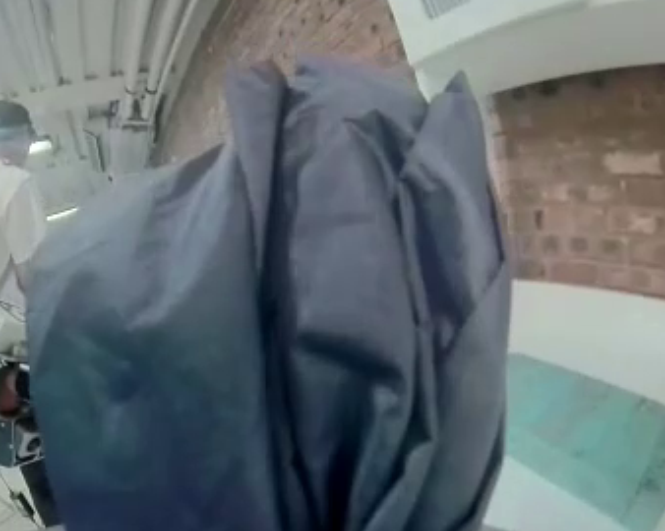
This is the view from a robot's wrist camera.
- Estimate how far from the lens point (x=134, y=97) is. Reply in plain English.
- Roughly 2262 mm.
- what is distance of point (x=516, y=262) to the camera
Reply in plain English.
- Roughly 728 mm from the viewpoint.
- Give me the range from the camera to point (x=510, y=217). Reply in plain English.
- It's roughly 724 mm from the lens.
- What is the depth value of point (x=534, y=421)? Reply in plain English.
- It's roughly 245 mm from the lens.
